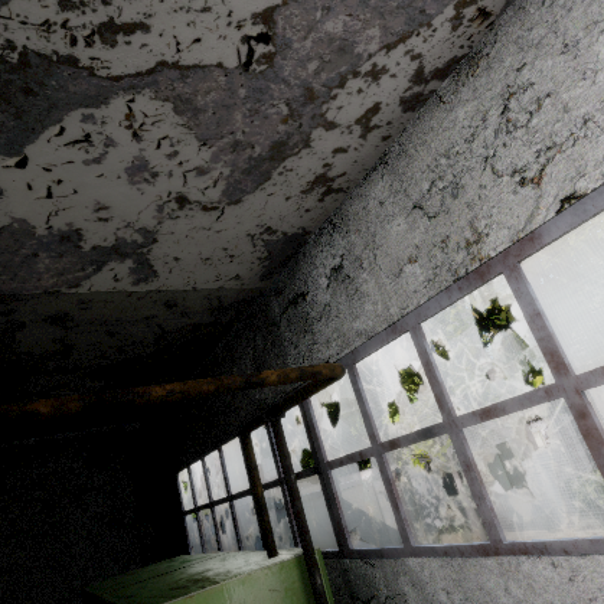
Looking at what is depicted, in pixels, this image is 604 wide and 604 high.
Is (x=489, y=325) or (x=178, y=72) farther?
(x=489, y=325)

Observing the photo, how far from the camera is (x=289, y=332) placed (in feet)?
24.3

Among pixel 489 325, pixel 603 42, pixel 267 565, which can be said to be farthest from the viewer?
pixel 489 325

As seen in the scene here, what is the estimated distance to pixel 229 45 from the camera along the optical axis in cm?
364

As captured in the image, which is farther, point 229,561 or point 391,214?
point 229,561

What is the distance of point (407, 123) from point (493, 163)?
4.02ft

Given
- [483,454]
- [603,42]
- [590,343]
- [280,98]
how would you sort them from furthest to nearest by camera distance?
[483,454], [590,343], [280,98], [603,42]

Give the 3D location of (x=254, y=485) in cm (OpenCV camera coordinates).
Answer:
(-60, 226, 560)

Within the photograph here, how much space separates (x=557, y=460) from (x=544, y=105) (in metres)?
30.4

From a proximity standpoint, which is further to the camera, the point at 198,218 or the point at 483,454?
the point at 483,454

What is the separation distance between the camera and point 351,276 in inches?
237

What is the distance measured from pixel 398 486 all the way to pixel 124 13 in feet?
17.8

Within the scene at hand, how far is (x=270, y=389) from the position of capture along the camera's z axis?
26.3ft

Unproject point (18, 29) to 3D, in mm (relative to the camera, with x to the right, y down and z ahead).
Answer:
(-1913, -1826, 3054)

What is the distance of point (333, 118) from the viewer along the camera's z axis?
471 cm

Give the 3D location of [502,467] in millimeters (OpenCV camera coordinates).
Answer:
(8945, 7478, 21020)

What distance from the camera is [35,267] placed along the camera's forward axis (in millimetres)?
5491

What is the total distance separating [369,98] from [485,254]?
1871 mm

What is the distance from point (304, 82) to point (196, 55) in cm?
102

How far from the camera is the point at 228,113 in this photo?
423 centimetres

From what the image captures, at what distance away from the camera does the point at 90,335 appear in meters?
7.66

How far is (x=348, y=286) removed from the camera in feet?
20.0

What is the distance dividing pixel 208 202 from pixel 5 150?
2.07 m
